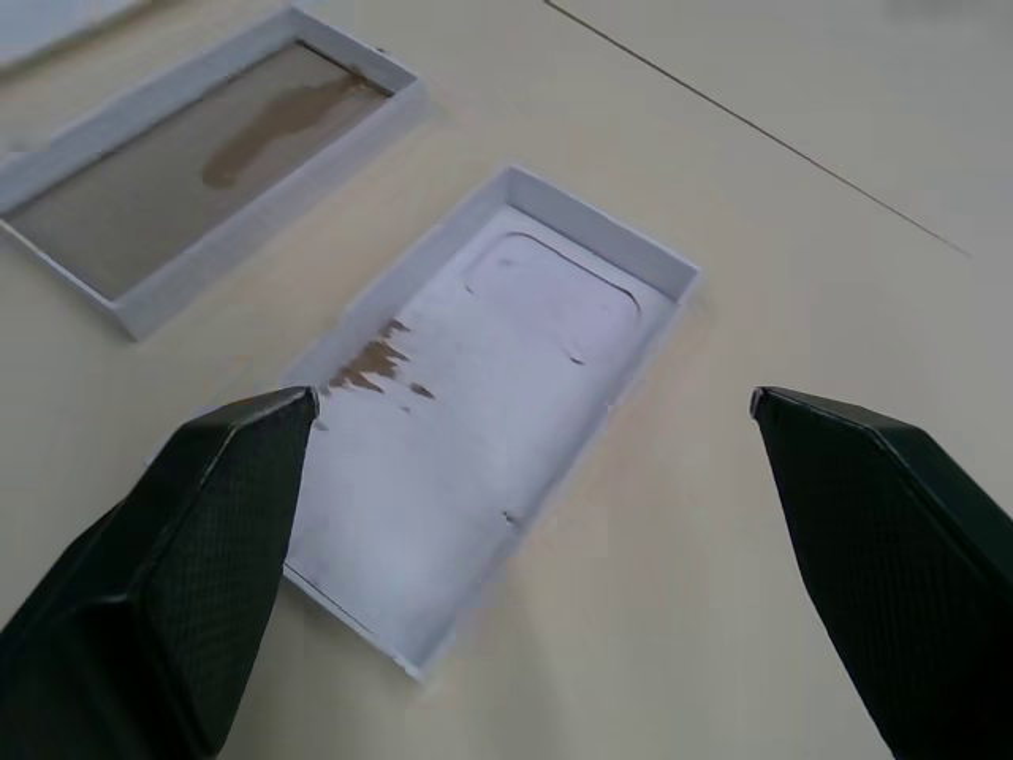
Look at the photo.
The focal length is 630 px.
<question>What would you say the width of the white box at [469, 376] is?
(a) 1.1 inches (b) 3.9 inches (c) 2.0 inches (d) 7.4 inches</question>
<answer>b</answer>
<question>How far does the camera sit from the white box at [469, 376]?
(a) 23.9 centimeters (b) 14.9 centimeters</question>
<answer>a</answer>
